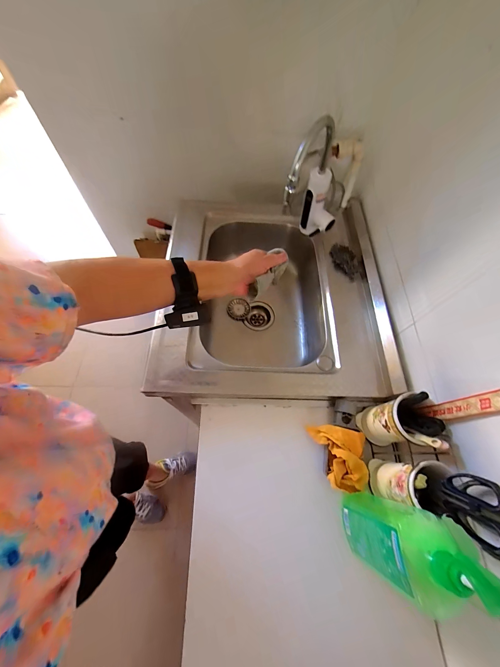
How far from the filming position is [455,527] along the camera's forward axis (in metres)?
0.317

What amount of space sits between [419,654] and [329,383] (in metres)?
0.565

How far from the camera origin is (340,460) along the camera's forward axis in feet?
1.676

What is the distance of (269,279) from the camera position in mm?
448

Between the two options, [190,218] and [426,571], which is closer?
[426,571]

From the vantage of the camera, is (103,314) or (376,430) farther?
(376,430)

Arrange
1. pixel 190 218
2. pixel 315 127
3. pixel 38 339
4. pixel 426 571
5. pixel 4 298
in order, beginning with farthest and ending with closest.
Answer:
1. pixel 190 218
2. pixel 315 127
3. pixel 426 571
4. pixel 38 339
5. pixel 4 298

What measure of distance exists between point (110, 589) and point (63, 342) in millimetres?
1186

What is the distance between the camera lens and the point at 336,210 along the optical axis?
0.801 meters

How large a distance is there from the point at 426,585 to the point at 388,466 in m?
0.182

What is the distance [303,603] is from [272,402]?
571mm

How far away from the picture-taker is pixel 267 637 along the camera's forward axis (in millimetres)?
636

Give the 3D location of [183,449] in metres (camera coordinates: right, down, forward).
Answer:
(-0.290, 0.503, 1.096)

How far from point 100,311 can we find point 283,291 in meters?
0.562

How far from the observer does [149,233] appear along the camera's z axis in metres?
1.030

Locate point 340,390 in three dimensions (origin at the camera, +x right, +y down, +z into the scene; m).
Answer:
(0.195, 0.121, 0.547)

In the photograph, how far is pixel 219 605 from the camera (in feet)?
2.407

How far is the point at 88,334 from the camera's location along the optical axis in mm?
1126

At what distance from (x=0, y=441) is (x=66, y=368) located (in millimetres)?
1075

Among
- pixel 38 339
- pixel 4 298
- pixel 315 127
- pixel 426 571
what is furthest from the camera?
pixel 315 127

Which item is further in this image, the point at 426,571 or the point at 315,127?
the point at 315,127

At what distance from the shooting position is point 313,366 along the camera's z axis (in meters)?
0.577

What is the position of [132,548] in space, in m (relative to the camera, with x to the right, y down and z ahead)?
(-0.467, 0.850, 0.999)
